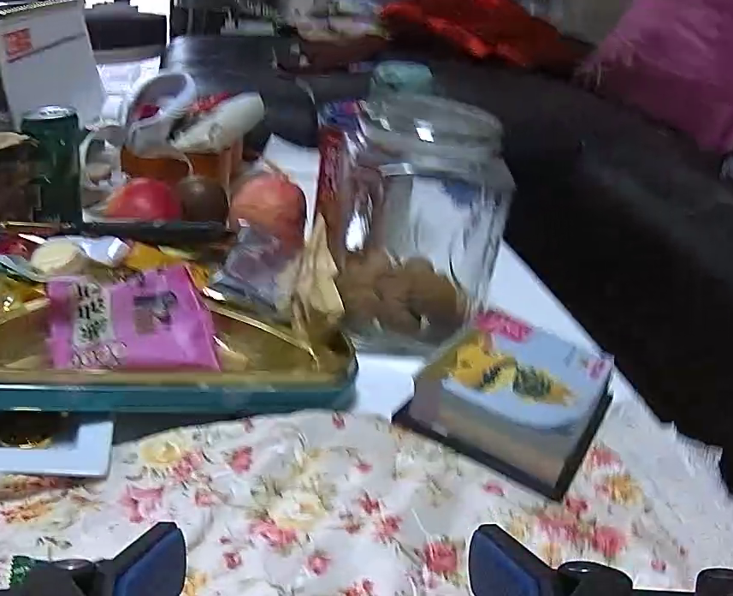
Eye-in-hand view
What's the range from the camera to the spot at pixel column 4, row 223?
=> roughly 449 millimetres
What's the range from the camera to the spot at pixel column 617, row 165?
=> roughly 994 millimetres
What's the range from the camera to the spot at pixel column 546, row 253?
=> roughly 1137 millimetres
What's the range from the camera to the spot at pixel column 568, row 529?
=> roughly 351 millimetres
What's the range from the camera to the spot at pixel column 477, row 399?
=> roughly 396 millimetres
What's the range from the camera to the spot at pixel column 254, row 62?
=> roughly 1256 millimetres
